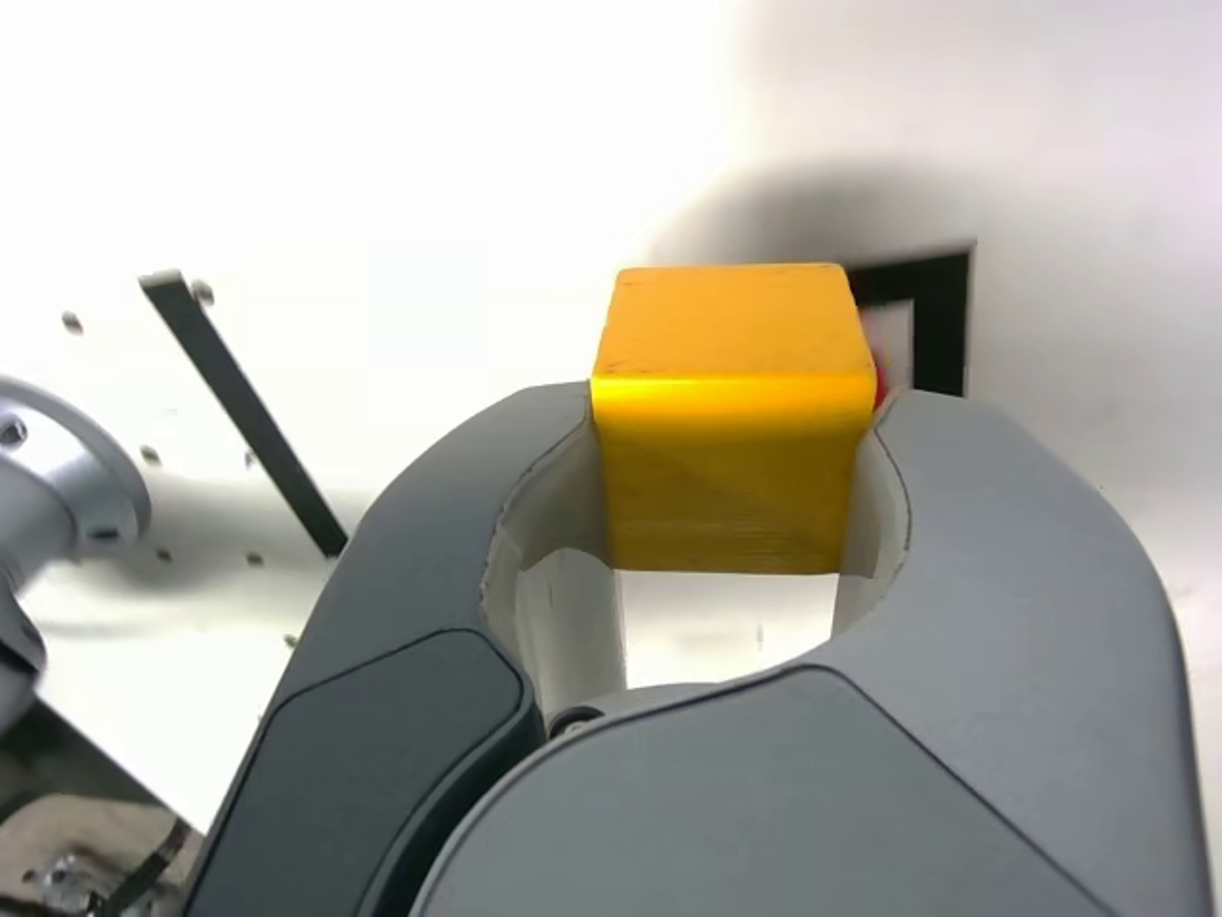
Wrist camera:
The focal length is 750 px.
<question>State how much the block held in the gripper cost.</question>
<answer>The photo can't show what the block cost, so I can't tell.</answer>
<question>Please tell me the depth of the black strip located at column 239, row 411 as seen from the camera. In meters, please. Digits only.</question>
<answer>0.310</answer>
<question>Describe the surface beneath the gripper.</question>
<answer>It is a bright white, flat surface with a number of small holes on the left side.</answer>
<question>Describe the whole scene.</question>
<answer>A grey gripper holds a yellow-orange block between its two fingers above a bright white surface. Behind the block is part of a black outline with something red near it, and a thin dark bar lies to the left. A silvery mechanical part stands at the left edge, with some cables in the bottom-left corner.</answer>
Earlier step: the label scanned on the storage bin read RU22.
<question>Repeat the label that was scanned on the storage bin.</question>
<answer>The label scanned on the storage bin was RU22.</answer>
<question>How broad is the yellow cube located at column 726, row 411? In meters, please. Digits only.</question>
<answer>0.038</answer>
